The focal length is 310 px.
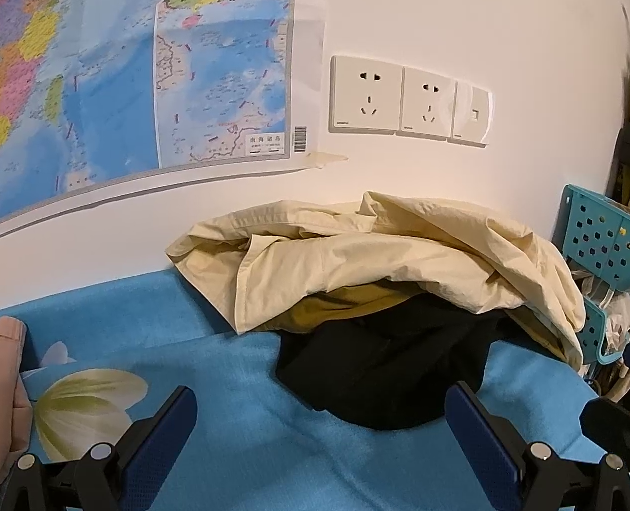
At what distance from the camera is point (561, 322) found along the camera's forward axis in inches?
8.81

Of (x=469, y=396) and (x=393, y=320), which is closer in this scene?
(x=469, y=396)

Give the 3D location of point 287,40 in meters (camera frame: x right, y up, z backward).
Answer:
(-0.027, 0.212, -0.246)

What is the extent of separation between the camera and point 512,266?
21.5cm

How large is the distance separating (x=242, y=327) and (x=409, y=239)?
0.458 ft

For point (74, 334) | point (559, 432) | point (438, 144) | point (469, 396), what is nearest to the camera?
point (469, 396)

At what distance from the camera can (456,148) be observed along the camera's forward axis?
1.150 ft

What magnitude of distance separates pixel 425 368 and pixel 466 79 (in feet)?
1.163

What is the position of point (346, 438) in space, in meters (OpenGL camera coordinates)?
(0.022, -0.127, -0.188)

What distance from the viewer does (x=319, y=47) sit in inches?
10.15

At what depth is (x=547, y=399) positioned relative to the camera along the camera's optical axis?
20.6 centimetres

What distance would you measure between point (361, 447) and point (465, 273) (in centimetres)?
15.3

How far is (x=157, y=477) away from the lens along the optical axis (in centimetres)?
6.2

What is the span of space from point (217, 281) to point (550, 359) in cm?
35.5

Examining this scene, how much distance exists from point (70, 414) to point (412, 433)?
275 millimetres

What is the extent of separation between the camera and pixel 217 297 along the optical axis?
252 mm

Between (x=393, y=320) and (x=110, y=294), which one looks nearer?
(x=393, y=320)

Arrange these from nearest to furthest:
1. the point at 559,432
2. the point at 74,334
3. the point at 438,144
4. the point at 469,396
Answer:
the point at 469,396 < the point at 559,432 < the point at 74,334 < the point at 438,144

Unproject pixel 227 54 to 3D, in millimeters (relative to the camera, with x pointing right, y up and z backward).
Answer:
(-80, 191, -235)

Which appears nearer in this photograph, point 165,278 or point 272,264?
point 272,264

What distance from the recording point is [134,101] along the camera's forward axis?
0.222 m

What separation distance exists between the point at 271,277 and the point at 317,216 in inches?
2.25

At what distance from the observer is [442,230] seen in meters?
0.235
